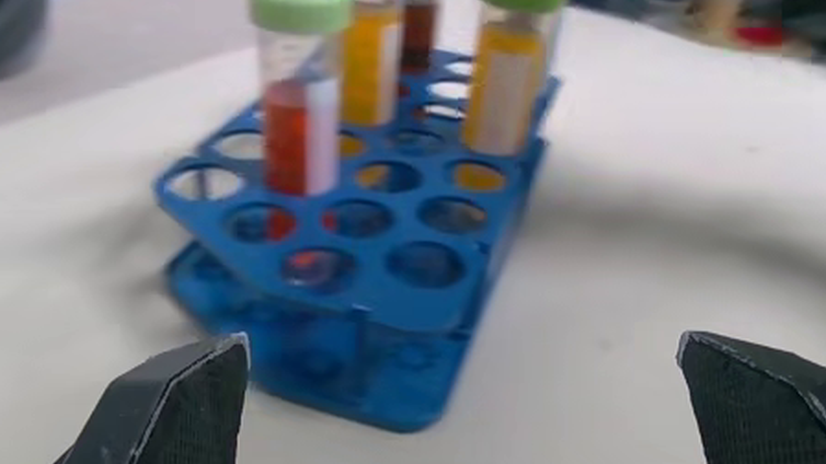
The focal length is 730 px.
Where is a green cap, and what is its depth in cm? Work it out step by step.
Position in the image: (286, 2)
Edge pixels: (249, 3), (350, 3)
Size in pixels = 350 - 249 = 101 px
True size ~ 3.4 cm
Depth = focal length * true size / size in pixels = 730 * 3.4 / 101 = 24.6 cm
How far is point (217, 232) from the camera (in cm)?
25.8
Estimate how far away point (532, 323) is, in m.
0.299
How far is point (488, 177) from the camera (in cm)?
31.8
